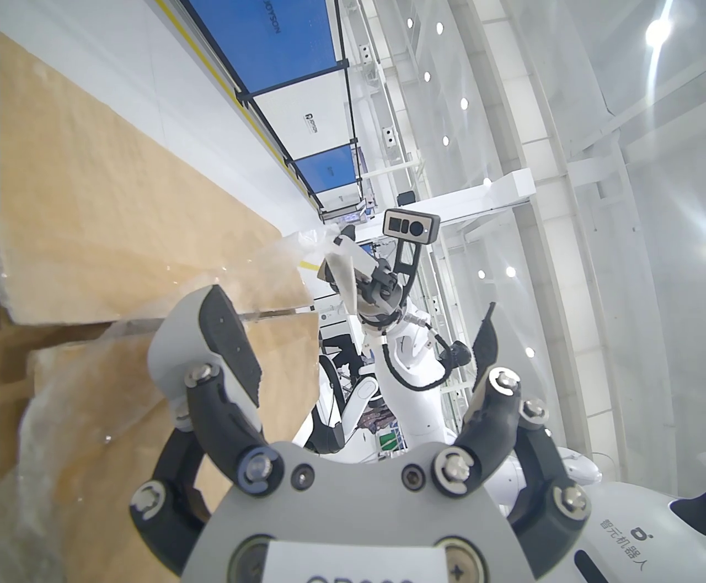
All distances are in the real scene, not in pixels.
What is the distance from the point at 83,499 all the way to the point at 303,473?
83 millimetres

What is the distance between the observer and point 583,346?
452.9 cm

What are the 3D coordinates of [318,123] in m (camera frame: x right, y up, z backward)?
(-0.496, 1.981, -3.069)

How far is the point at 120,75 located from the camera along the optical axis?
1066mm

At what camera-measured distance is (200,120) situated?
1.69 meters

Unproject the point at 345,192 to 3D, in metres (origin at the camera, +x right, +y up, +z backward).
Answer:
(-0.282, 1.856, -4.939)

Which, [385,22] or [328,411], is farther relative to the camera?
[385,22]

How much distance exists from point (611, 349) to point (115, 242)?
6.43 metres

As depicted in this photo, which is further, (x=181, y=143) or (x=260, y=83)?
(x=260, y=83)

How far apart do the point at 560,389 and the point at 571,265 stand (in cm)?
252.0

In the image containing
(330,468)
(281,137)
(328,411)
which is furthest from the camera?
(281,137)

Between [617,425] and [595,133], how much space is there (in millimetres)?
5128

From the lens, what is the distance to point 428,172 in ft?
20.86

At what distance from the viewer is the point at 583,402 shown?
180.79 inches

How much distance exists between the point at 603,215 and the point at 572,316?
1.76 metres

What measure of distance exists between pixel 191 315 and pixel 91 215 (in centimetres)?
6.1

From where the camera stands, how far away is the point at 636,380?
13.568 ft

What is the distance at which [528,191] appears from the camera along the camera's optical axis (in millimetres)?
4333

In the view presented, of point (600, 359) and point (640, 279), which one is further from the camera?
point (600, 359)

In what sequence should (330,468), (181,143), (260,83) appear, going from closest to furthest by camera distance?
(330,468), (181,143), (260,83)

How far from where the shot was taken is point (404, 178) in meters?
6.50

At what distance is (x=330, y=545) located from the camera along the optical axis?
0.156 feet

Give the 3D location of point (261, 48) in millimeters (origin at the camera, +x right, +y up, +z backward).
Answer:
(-803, 1953, -2007)
